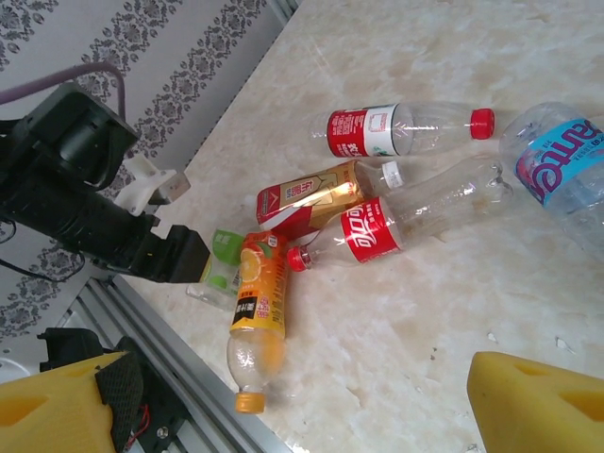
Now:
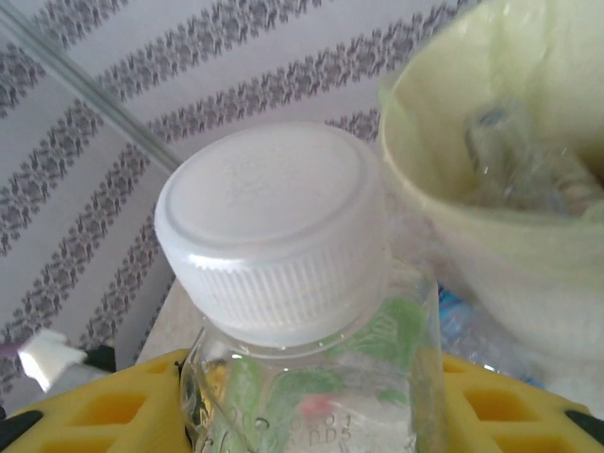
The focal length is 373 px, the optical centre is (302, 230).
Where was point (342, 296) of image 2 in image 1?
moved
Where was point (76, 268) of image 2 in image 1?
[149, 30]
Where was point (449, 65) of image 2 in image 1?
out of view
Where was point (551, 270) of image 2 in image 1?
out of view
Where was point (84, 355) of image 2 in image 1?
moved
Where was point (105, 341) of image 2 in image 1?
[169, 123]
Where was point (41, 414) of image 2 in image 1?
on the gripper
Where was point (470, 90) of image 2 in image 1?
out of view
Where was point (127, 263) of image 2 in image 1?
[203, 45]
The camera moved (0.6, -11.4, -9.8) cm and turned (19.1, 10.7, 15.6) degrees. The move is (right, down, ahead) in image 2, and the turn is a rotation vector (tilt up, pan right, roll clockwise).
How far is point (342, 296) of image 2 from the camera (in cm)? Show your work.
Same point in image 1: it moved, so can't triangulate
Depth by eye ≈ 6.3 cm
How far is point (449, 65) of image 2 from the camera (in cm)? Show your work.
Same point in image 1: out of view, so can't triangulate
Depth by eye ≈ 35.7 cm
